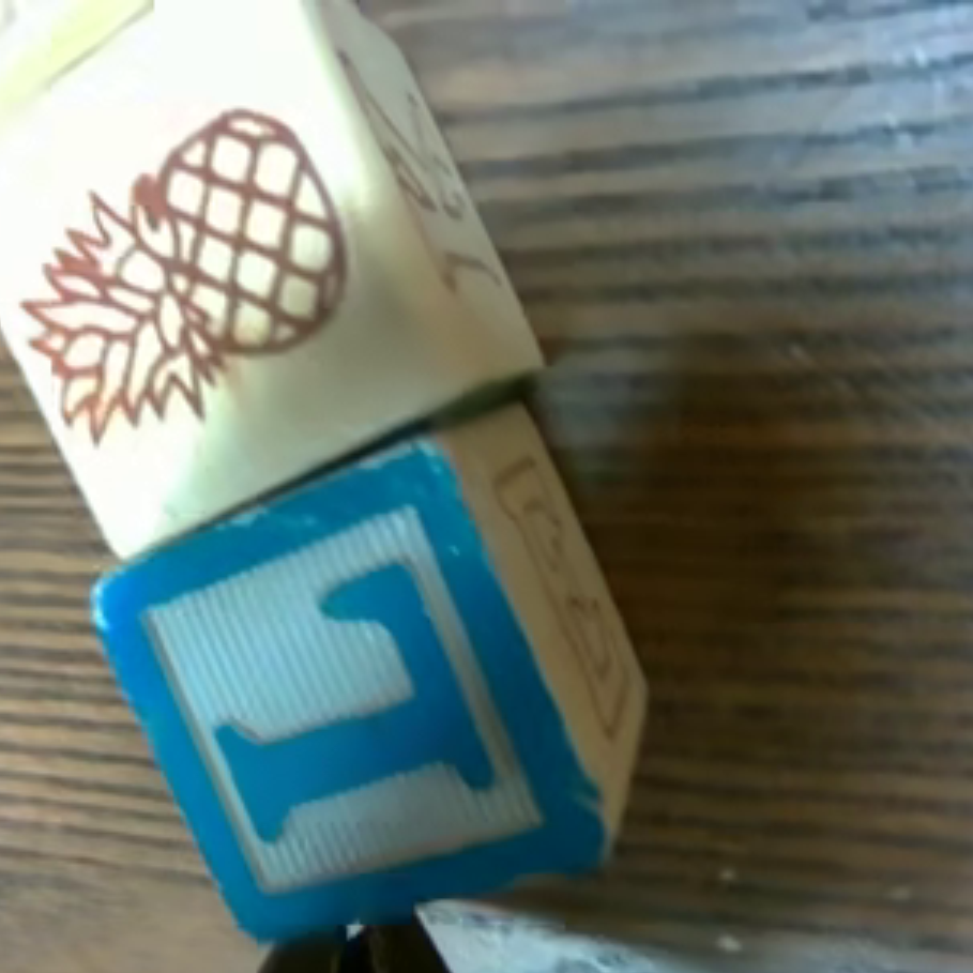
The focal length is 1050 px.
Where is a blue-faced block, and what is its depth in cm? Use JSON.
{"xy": [370, 643], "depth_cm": 7.1}
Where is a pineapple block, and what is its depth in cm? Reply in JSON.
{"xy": [178, 149], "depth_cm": 6.6}
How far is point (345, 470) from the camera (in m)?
0.07
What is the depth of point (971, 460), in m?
0.08
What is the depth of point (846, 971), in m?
0.10
